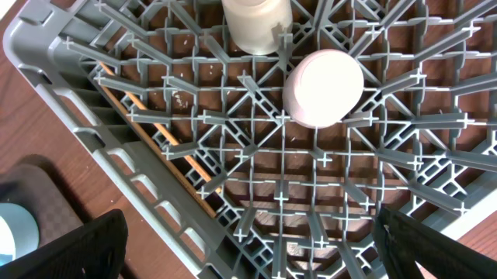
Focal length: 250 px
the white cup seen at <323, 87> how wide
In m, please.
It measures about 0.071 m.
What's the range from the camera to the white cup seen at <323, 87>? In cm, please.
About 20.7 cm from the camera.
